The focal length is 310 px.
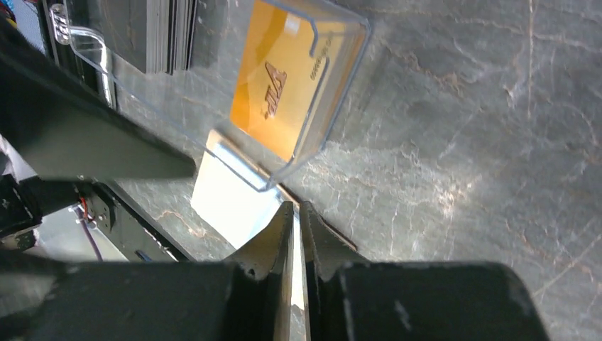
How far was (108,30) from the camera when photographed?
23.3 centimetres

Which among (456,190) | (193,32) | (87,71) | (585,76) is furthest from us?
(87,71)

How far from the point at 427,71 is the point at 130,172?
0.524 ft

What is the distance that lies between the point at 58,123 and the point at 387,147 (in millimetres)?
166

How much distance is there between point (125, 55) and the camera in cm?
23.2

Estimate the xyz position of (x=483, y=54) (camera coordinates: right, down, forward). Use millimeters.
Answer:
(87, -56, 144)

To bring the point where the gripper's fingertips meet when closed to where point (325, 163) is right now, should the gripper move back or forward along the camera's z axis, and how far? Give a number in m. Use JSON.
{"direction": "forward", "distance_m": 0.068}

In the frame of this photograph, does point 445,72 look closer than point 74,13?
Yes

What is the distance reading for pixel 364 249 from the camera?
22.8 cm

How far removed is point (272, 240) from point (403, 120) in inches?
4.68

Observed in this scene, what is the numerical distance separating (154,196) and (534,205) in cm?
37.5

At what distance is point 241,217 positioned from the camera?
29.5 centimetres

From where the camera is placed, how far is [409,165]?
184mm

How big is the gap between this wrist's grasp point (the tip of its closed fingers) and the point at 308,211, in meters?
0.027

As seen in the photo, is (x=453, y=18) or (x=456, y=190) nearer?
(x=453, y=18)

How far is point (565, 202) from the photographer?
148mm

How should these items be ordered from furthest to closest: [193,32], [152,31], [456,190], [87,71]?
[87,71]
[193,32]
[152,31]
[456,190]

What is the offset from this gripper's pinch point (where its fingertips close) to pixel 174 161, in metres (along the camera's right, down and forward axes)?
(-0.059, -0.022, -0.002)

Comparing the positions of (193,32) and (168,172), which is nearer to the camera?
(168,172)

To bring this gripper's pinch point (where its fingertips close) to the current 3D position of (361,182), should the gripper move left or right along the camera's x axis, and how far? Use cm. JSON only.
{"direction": "right", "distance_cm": 4.3}

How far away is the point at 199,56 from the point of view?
245mm

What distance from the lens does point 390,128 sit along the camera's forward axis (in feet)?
0.598

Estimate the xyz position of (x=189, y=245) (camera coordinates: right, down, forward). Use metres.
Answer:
(-0.136, 0.091, 0.378)

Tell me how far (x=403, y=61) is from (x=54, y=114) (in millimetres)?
165

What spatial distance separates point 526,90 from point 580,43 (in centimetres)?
2.4

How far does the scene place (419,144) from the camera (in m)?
0.176

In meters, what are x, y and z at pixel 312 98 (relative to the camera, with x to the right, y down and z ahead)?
(0.007, -0.040, 0.166)
